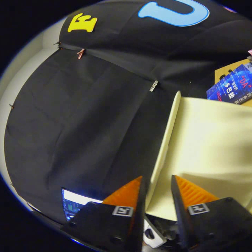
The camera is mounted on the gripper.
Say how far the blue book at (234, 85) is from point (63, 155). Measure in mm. Just about 935 mm.
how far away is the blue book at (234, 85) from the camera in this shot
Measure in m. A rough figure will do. Depth: 0.26 m.
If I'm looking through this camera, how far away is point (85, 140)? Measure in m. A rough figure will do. Approximately 0.64 m.
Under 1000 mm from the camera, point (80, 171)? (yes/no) Yes.
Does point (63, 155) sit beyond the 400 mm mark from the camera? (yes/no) Yes.
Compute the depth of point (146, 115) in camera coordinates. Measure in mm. Its depth is about 713 mm.
